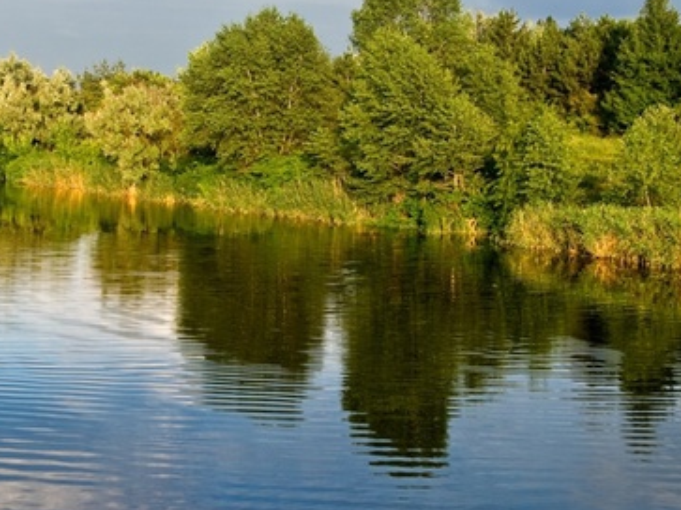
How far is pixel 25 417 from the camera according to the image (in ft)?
59.2

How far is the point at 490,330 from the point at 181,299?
763 cm

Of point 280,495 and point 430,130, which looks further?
point 430,130

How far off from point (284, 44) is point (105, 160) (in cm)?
1274

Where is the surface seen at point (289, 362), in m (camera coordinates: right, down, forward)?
(-0.96, 2.01, 23.73)

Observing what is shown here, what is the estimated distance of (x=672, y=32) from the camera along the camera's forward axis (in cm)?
5574

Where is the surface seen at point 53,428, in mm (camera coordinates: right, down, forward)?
(-4034, 2452, 17536)

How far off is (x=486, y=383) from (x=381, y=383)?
1840mm

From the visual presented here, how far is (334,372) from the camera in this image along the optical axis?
23.0 m

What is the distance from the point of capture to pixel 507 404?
68.9 feet

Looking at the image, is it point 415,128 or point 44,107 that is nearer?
point 415,128

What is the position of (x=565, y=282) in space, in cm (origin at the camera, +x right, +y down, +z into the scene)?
(616, 72, 3572)

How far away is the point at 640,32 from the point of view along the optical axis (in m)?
56.3

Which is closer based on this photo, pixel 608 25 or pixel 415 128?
pixel 415 128

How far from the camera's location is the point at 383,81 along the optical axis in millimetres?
47684

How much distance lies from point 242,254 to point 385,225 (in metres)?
9.44

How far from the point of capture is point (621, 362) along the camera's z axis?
25.0 m

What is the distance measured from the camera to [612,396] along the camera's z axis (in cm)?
2200

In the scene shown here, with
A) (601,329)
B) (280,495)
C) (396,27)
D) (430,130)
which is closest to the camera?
(280,495)

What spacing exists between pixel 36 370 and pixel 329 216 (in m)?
29.5

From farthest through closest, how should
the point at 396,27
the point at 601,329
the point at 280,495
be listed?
the point at 396,27
the point at 601,329
the point at 280,495

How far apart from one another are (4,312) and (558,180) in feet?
70.6

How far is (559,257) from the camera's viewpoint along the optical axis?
40548mm
